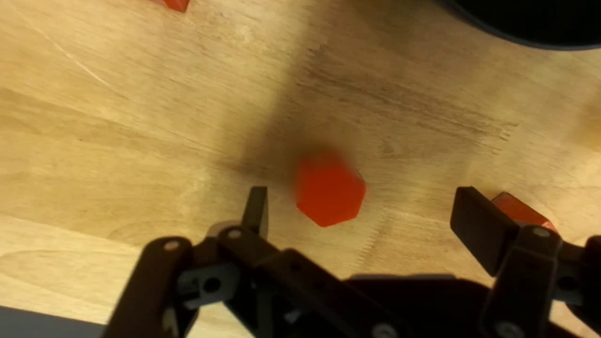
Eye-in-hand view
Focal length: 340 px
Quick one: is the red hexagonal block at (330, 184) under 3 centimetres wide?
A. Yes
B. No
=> B
